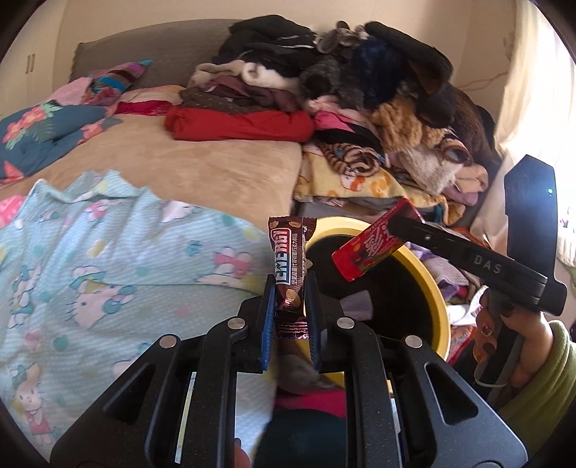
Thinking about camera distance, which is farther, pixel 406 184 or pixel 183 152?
pixel 406 184

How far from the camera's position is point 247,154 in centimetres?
57.9

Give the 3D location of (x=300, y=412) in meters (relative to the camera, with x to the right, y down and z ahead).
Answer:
(0.015, 0.218, 0.196)

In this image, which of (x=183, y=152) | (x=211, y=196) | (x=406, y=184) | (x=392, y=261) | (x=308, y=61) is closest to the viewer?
(x=392, y=261)

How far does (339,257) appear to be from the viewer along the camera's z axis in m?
0.204

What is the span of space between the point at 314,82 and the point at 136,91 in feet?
3.686

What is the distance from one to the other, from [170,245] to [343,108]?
0.723m

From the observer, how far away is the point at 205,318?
0.212 m

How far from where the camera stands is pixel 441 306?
274 mm

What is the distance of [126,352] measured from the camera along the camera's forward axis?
0.492 ft

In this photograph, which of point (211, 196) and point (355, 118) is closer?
point (211, 196)

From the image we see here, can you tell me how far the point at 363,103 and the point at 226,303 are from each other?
72.7 centimetres

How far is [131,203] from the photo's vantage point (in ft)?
0.999

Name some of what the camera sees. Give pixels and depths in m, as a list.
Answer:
- light-blue cartoon-print cloth [108, 274]: 0.212 m
- tan blanket [187, 158]: 0.512 m
- yellow-rimmed black trash bin [434, 290]: 0.298 m
- red tube [364, 252]: 0.192 m
- brown snack-bar wrapper [291, 274]: 0.115 m

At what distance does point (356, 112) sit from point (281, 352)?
0.764 metres

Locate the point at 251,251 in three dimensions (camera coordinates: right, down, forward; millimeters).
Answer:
(-51, 30, 304)

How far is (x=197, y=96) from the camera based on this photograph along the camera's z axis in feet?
2.011

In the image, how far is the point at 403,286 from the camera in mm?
342
